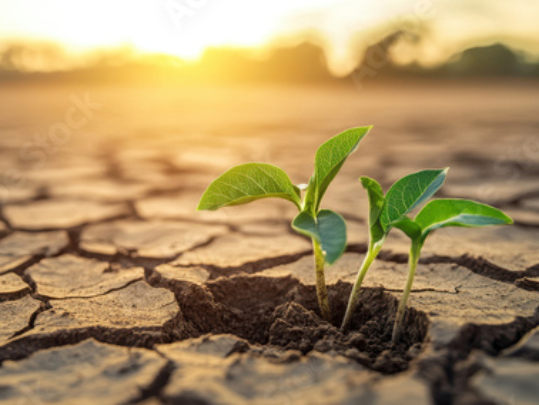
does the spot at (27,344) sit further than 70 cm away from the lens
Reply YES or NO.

NO

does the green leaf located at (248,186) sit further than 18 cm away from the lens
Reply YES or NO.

YES

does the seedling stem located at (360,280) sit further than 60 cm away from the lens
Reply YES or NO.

NO

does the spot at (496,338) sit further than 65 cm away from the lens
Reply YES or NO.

NO

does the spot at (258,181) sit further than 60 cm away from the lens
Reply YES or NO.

NO

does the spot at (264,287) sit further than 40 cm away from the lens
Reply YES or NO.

YES

